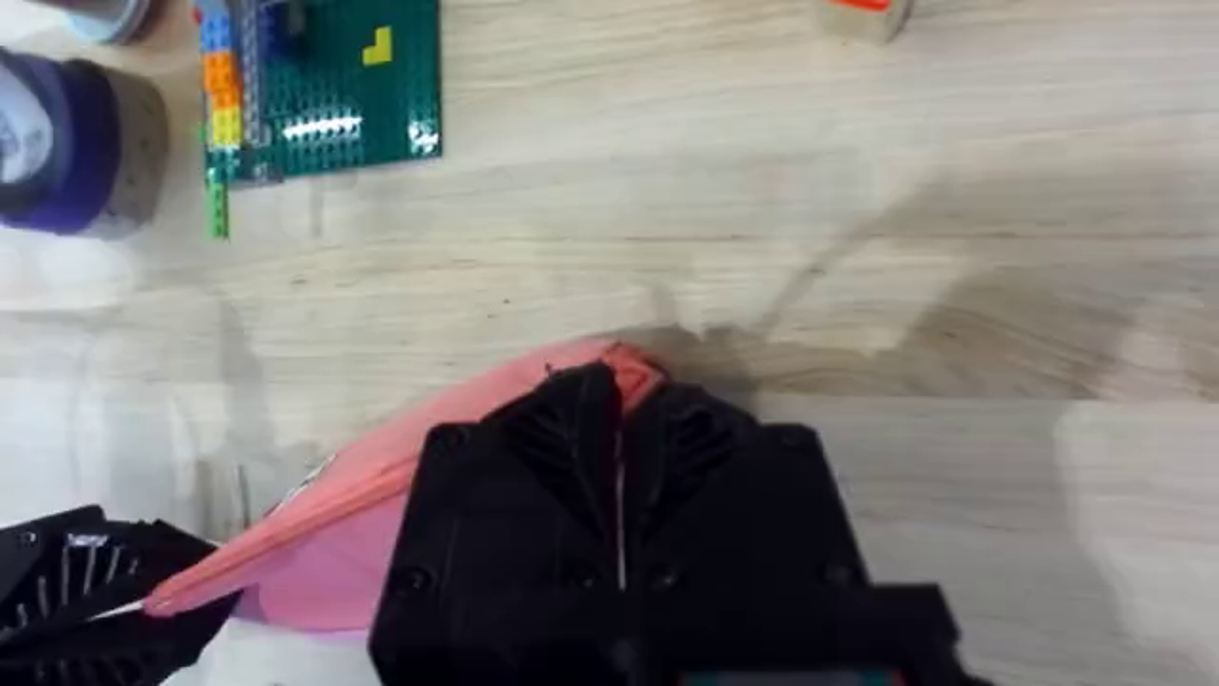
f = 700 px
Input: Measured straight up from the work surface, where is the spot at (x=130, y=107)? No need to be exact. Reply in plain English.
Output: Its height is 2 centimetres.
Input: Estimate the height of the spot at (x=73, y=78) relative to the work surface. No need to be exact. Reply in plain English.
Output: Its height is 4 centimetres.
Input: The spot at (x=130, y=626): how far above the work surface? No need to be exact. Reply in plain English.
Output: It's 10 centimetres up.
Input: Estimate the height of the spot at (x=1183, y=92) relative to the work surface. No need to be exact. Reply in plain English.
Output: Its height is 0 centimetres.
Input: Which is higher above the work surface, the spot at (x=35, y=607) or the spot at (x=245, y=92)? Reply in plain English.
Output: The spot at (x=35, y=607) is higher.
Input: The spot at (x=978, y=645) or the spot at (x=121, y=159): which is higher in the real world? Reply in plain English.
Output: The spot at (x=121, y=159) is higher.
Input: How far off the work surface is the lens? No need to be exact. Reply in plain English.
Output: It's 28 centimetres up.
